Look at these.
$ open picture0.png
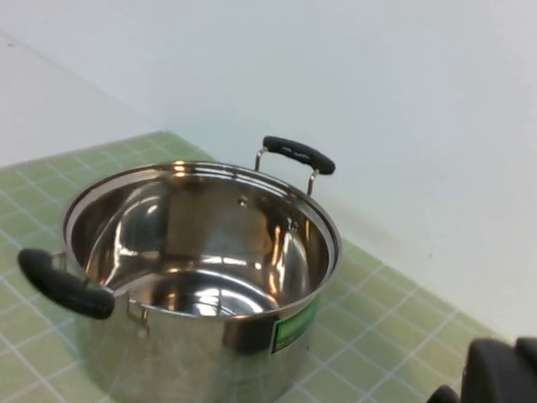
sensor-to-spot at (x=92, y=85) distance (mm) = 1109
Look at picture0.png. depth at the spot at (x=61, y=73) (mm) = 1139
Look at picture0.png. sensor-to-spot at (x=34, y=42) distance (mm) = 1205
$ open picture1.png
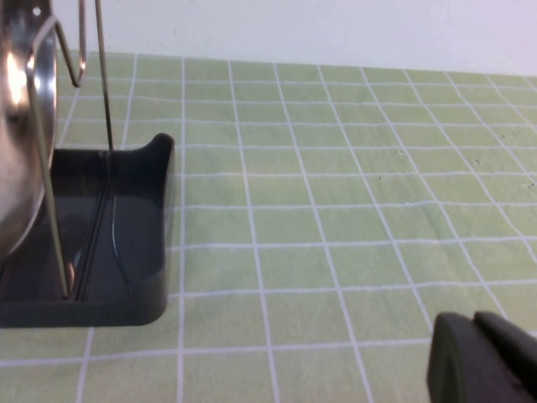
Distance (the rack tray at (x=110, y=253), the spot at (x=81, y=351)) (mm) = 76
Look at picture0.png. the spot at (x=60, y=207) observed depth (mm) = 744
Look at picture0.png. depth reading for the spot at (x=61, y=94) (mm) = 1052
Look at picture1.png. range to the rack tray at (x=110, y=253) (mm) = 333
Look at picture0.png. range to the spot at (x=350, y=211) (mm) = 779
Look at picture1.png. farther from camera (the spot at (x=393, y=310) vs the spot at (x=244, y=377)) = spot at (x=393, y=310)
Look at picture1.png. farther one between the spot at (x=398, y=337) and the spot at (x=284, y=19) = spot at (x=284, y=19)
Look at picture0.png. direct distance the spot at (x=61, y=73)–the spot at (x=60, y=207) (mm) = 483
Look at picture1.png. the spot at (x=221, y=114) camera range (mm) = 484
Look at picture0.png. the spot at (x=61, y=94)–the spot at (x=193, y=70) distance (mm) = 286
